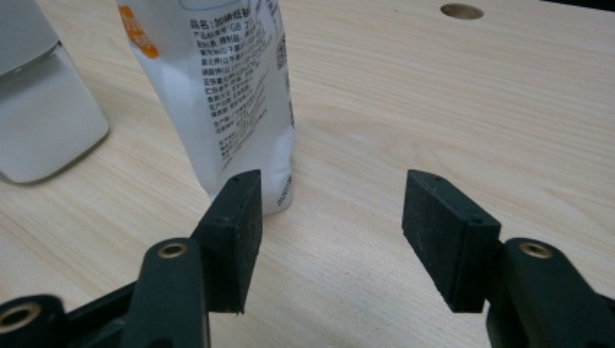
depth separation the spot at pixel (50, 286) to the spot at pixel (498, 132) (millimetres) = 75
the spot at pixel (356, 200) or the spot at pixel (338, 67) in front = spot at pixel (356, 200)
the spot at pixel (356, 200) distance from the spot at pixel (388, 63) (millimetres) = 167
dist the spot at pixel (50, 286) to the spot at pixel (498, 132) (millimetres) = 287
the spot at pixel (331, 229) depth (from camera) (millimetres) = 174
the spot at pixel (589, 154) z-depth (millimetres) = 212
